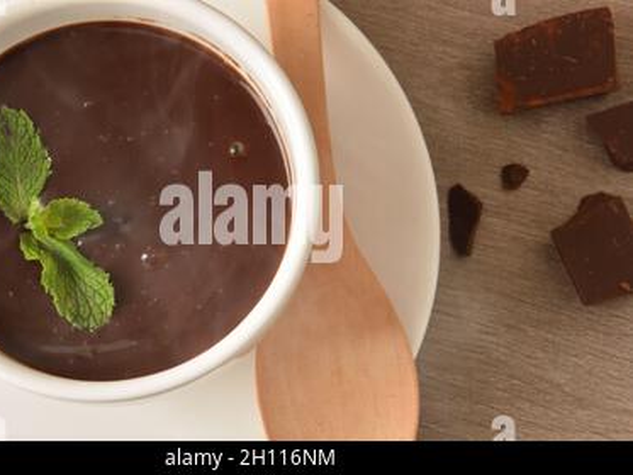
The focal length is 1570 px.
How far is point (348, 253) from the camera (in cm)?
37.9
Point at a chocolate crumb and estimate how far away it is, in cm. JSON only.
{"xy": [464, 219], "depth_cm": 41.1}
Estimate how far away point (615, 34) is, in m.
0.421
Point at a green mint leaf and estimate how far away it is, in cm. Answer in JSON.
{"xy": [14, 162], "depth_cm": 34.2}
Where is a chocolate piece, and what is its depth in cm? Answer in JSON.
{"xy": [557, 60], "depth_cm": 41.5}
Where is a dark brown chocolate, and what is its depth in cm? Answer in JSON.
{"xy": [117, 170], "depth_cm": 34.4}
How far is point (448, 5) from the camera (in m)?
0.419
